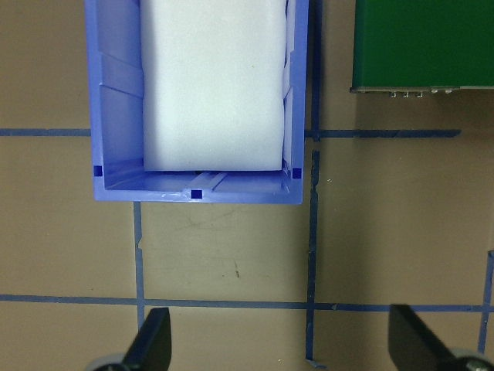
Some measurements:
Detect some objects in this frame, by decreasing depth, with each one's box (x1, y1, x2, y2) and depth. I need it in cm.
- white foam sheet: [140, 0, 286, 171], 42.2 cm
- green box: [350, 0, 494, 92], 37.0 cm
- blue plastic bin: [86, 0, 309, 204], 35.9 cm

